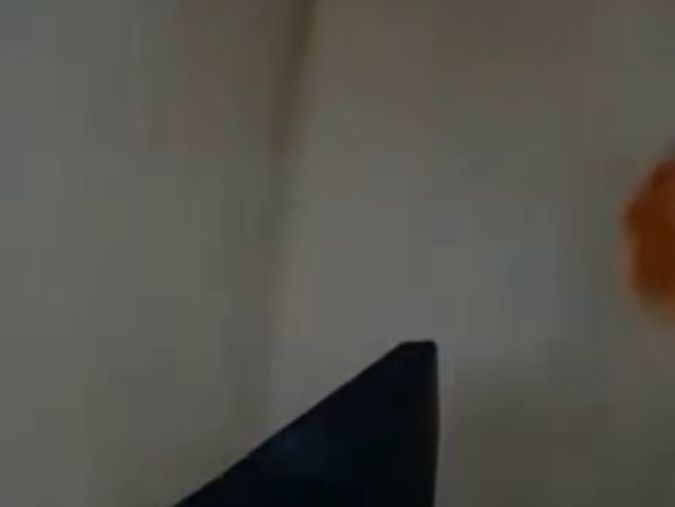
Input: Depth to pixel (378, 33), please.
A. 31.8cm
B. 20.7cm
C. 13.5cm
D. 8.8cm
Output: C.
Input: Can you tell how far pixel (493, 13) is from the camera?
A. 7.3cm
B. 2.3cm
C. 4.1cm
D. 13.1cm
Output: D.
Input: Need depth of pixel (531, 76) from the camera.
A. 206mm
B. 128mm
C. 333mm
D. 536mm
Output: B.
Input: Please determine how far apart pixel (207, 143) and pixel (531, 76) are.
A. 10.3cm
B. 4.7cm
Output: B.
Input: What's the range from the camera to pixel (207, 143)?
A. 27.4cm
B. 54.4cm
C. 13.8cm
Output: C.
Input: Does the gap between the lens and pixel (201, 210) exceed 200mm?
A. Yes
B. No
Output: B.
